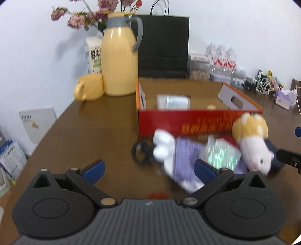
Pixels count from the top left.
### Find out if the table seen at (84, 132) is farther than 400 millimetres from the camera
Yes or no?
no

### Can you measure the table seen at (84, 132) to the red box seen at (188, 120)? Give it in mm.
242 millimetres

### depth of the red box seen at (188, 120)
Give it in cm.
27.5 centimetres

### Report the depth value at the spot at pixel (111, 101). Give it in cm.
46.4 centimetres

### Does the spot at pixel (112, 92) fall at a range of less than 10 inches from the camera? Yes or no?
no

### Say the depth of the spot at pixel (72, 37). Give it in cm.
56.8 centimetres

